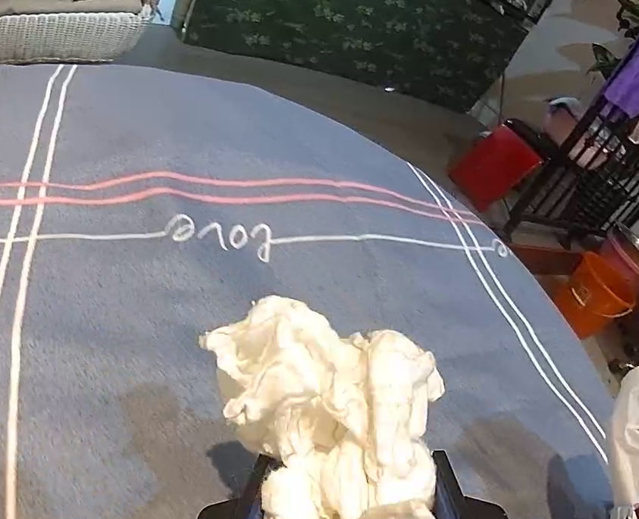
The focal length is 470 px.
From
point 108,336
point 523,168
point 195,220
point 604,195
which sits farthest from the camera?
point 604,195

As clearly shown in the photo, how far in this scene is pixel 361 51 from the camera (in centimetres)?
228.5

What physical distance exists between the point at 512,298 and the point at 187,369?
241 mm

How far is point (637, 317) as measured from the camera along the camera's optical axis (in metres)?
1.813

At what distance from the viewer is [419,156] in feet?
6.233

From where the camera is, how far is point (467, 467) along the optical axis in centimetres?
19.3

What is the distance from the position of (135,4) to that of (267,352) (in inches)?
51.05

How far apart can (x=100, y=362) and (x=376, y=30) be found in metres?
2.431

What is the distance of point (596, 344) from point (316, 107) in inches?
59.44

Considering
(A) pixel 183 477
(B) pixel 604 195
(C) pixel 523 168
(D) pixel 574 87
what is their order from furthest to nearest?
(D) pixel 574 87
(B) pixel 604 195
(C) pixel 523 168
(A) pixel 183 477

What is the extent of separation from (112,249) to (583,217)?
207.4cm

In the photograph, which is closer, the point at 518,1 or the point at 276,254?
the point at 276,254

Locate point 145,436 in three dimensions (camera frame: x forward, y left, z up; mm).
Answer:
(157, 67, -63)

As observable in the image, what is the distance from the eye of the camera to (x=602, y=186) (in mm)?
1755

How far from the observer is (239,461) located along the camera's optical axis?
0.532 feet

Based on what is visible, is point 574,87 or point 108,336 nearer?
point 108,336

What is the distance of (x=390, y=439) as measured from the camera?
93 millimetres

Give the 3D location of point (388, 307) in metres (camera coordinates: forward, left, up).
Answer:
(0.265, -0.040, -0.027)

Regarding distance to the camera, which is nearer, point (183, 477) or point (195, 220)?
point (183, 477)

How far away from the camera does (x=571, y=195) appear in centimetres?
168.0

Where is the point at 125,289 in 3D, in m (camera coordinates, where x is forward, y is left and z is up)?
(0.207, 0.092, -0.011)

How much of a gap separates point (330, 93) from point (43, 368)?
6.822 feet

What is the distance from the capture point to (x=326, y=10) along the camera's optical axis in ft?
6.766
